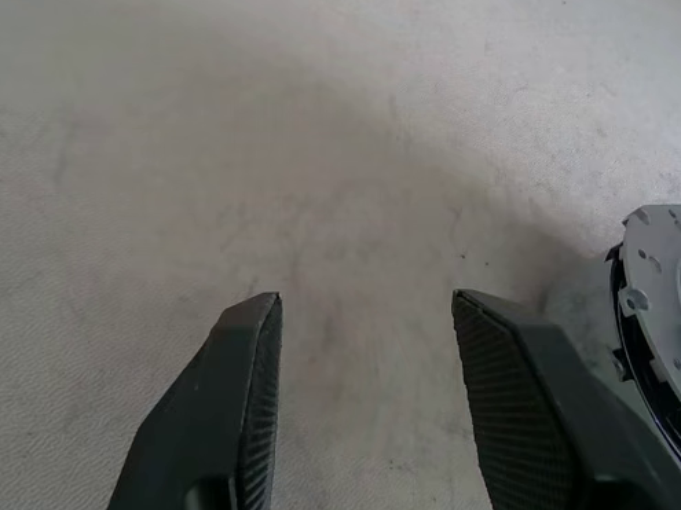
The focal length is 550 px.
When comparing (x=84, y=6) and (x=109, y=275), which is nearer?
(x=109, y=275)

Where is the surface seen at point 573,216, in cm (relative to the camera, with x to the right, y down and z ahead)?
(8.3, -1.4, 19.8)

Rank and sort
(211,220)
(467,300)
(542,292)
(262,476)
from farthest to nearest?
(542,292) > (211,220) > (467,300) > (262,476)

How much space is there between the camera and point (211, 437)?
6.2cm

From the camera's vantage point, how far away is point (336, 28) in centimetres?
20.2

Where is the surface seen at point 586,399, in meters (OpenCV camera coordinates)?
(0.029, 0.017, 0.066)

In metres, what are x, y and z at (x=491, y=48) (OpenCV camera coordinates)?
(0.064, -0.088, 0.235)

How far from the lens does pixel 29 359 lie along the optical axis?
105 millimetres

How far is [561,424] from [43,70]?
0.148m

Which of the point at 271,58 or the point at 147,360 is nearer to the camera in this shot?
the point at 147,360

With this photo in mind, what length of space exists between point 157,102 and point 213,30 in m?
0.040

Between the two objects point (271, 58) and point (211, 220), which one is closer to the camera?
point (211, 220)

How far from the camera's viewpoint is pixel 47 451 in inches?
3.85

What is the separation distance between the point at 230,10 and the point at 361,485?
15.5 centimetres

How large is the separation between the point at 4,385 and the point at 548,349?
3.83 inches

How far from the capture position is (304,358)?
0.418 feet

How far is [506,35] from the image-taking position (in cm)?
24.5

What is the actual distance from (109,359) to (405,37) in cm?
16.7

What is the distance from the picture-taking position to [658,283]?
134mm

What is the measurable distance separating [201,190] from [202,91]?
36mm

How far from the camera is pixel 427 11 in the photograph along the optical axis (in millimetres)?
231

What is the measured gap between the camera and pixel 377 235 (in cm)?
15.7

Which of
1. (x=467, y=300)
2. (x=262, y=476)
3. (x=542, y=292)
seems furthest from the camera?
(x=542, y=292)
